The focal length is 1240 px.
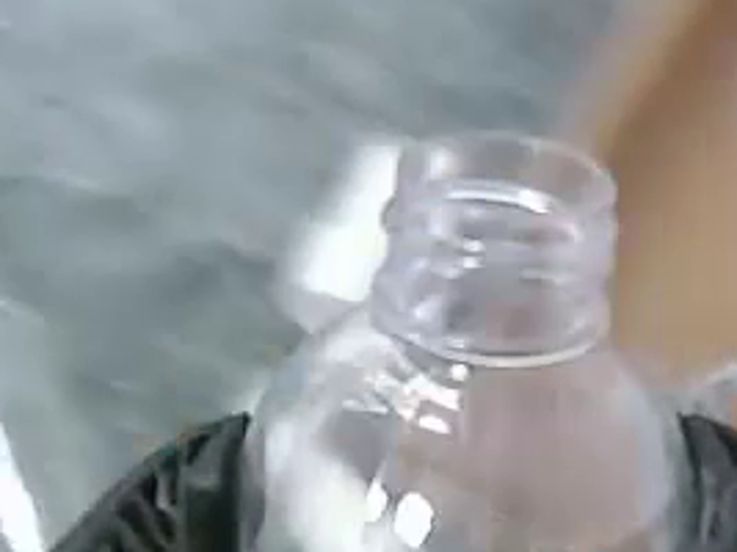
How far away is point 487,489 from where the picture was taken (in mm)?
120

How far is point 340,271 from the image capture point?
0.26 metres

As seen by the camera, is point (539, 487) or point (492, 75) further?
point (492, 75)

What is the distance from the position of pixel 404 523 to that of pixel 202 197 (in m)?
0.15

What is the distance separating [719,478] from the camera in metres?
0.12

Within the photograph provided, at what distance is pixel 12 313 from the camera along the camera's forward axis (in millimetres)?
256

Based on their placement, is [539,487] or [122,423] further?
[122,423]

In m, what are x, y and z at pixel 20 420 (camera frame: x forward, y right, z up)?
(0.251, -0.067, -0.028)

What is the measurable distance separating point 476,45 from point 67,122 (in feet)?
0.30

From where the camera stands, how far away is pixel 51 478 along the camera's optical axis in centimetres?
24.8

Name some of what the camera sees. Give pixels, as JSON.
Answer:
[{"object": "clear bottle", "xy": [478, 423]}]

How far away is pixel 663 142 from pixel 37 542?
0.17 meters

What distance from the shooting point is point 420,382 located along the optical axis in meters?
0.12

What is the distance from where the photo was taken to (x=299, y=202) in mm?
265

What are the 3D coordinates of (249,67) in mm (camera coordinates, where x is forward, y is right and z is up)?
(272, -25, 45)

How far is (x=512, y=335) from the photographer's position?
0.12 meters

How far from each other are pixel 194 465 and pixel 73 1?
0.578ft
